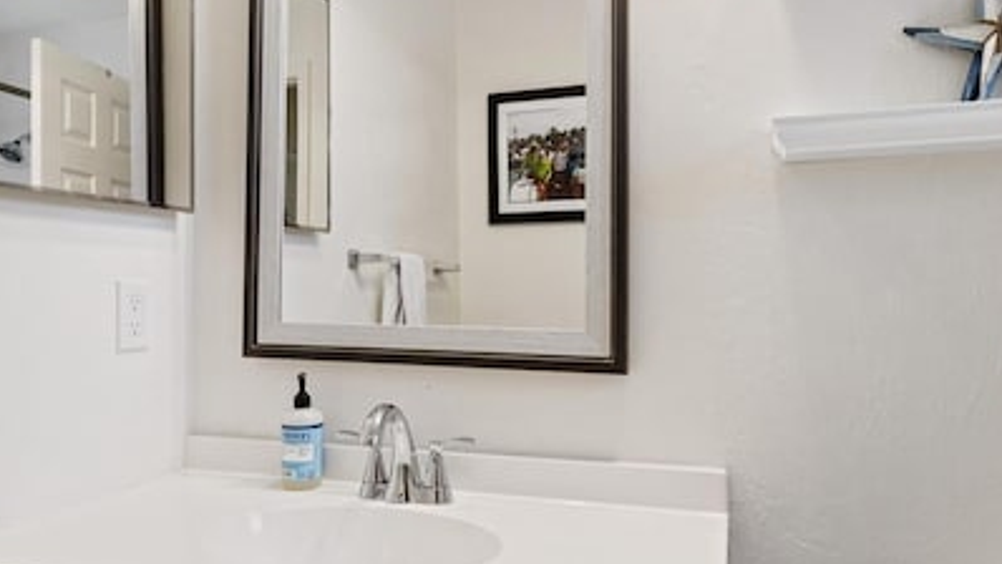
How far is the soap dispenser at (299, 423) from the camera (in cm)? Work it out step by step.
Endpoints: (302, 371), (302, 488)
True size ≈ 19.4 cm
Apparent size = 488 - 371 = 117 px
Focal length ≈ 810 px
Depth = focal length · true size / apparent size = 810 · 19.4 / 117 = 134.3 cm
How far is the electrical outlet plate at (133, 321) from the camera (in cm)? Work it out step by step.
Endpoints: (133, 282), (133, 352)
True size ≈ 11.9 cm
Apparent size = 352 - 282 = 70 px
Depth = focal length · true size / apparent size = 810 · 11.9 / 70 = 137.7 cm
